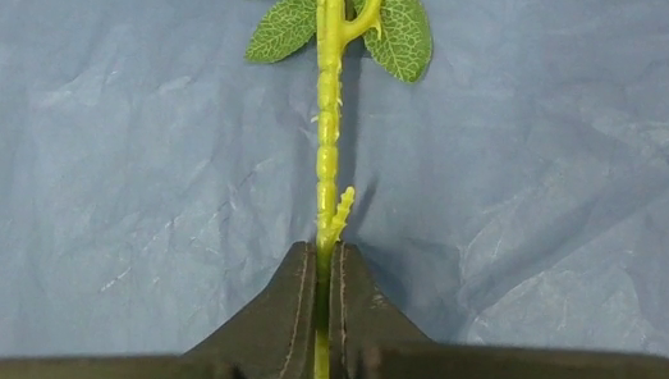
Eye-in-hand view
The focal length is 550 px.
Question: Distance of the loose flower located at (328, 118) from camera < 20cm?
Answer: Yes.

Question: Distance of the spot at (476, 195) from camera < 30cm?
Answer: Yes.

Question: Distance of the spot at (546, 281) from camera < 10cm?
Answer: No.

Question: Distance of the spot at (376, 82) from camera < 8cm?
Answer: No.

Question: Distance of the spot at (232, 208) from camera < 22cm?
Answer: Yes.

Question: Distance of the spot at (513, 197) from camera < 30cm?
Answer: Yes.

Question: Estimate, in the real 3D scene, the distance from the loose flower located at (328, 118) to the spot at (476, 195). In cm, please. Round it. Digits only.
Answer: 4

